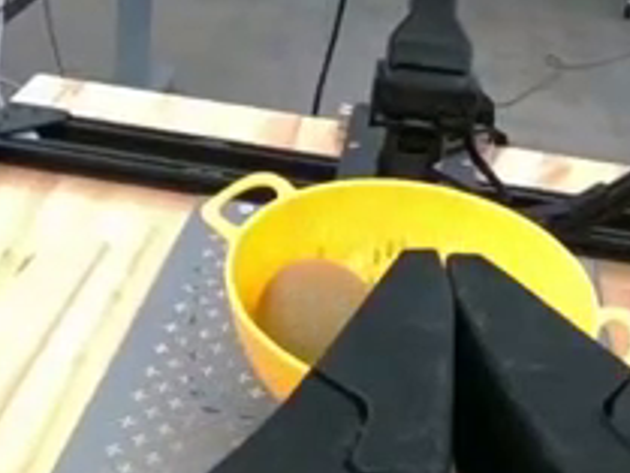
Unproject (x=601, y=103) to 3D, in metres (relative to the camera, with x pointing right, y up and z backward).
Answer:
(0.933, 0.431, -3.112)

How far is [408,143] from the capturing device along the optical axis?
0.828m

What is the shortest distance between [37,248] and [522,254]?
451 millimetres

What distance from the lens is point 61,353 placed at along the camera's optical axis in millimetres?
675

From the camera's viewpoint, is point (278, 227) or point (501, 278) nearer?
point (501, 278)

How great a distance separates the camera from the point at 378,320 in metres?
0.088

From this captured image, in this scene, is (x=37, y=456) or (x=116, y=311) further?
(x=116, y=311)

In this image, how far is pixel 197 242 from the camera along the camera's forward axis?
530mm

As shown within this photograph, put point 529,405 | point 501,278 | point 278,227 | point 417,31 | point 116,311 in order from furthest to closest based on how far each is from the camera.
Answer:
1. point 417,31
2. point 116,311
3. point 278,227
4. point 501,278
5. point 529,405

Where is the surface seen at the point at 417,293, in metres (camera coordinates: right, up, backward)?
(0.010, -0.005, -0.094)

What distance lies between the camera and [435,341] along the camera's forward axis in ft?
0.273

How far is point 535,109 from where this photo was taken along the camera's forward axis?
3.037 m

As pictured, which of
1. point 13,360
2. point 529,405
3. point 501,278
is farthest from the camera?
point 13,360

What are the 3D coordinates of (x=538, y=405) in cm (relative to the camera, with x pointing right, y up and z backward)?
(1.6, -1.2, -7.2)

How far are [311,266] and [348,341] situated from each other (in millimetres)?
327

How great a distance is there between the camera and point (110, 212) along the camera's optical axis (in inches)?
32.56

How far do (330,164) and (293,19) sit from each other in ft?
8.957

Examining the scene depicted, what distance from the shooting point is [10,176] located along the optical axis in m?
0.856

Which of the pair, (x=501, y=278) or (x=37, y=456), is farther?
(x=37, y=456)

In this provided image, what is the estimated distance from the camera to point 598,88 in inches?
127.16

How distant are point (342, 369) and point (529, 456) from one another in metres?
0.016

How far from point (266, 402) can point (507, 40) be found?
327.5cm

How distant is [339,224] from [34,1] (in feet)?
10.353
